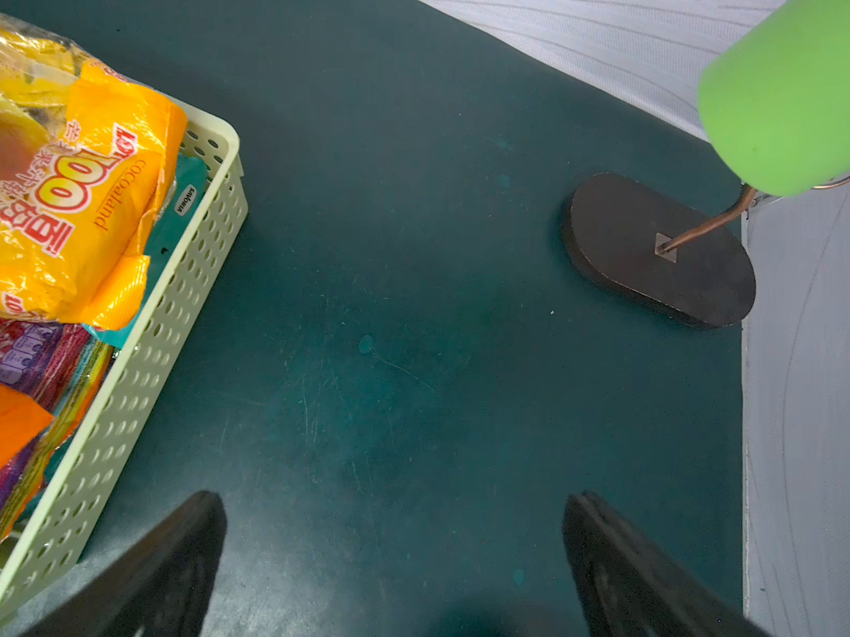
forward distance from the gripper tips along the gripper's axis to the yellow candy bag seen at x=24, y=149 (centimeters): 14
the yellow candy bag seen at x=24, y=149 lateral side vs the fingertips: left
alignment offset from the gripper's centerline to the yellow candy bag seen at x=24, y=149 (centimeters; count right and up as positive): -19, 8
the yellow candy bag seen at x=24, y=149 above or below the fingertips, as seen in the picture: above
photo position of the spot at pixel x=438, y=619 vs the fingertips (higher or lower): lower
